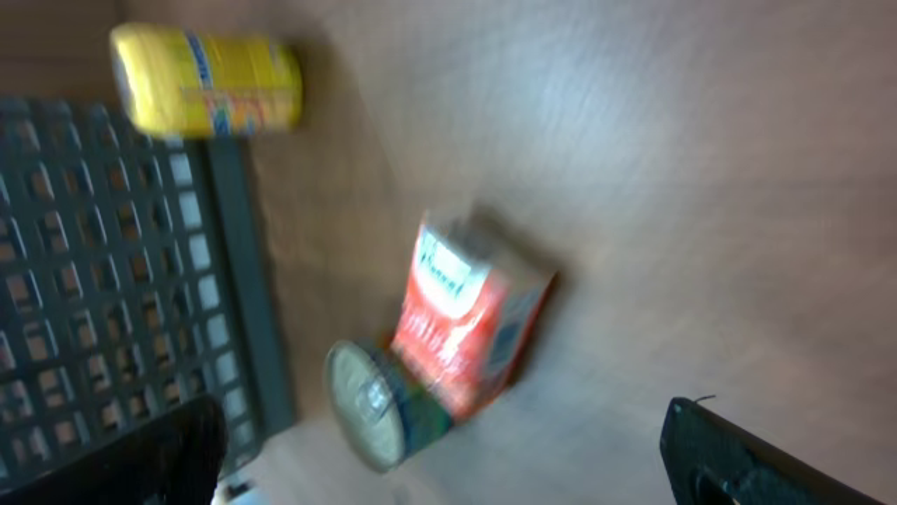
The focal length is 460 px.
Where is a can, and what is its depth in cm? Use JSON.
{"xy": [394, 420], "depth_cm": 22.4}
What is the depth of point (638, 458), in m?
0.161
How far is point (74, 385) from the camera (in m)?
0.325
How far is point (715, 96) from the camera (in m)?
0.117
